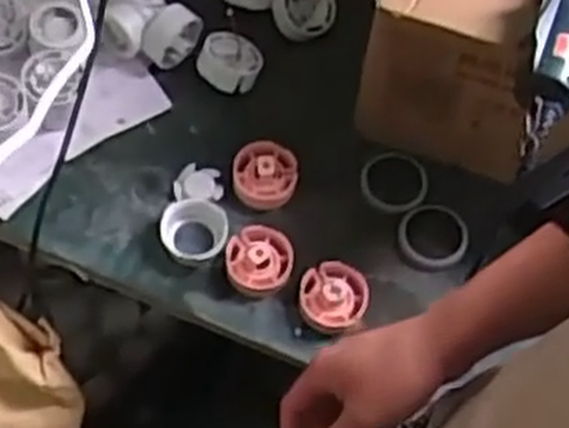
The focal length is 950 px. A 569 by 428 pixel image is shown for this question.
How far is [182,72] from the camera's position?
0.855m

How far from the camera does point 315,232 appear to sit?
0.794 meters

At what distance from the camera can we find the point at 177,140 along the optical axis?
32.77 inches

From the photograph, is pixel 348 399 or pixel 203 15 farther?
pixel 203 15

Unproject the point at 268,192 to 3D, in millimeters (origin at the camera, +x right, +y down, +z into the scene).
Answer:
(-13, -18, 800)

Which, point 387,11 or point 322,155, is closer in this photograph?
point 387,11

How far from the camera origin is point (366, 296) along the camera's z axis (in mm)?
766

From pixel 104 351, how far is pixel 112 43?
500 millimetres

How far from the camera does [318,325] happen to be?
2.523 feet

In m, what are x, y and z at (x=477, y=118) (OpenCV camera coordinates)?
(0.150, -0.075, 0.749)

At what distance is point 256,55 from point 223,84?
0.130 feet

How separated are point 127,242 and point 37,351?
14.4cm

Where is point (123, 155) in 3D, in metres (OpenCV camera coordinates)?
(-0.139, -0.051, 0.818)

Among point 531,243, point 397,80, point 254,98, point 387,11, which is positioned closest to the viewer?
point 531,243

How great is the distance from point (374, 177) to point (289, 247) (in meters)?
0.105

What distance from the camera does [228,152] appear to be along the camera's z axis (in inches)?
32.38

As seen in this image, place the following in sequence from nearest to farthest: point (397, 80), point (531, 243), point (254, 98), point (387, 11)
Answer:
1. point (531, 243)
2. point (387, 11)
3. point (397, 80)
4. point (254, 98)

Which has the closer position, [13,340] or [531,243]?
[531,243]

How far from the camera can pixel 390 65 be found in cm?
75.0

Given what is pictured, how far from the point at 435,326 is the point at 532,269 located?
64 millimetres

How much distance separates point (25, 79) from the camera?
0.779 m

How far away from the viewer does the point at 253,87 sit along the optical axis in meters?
0.844

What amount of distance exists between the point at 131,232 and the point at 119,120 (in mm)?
102
